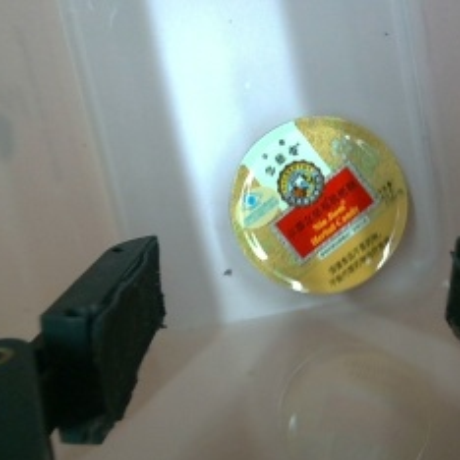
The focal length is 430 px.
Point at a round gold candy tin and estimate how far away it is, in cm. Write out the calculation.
Location: (321, 193)
Edge pixels: (240, 164), (396, 243)
Size in the image = √((396 - 240)² + (243 - 164)²) = 175 px
Actual size ≈ 6.8 cm
Distance from the camera = focal length × actual size / size in the image = 430 × 6.8 / 175 = 16.7 cm
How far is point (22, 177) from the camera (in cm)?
19.2
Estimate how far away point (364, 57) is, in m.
0.182
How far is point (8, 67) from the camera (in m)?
0.186
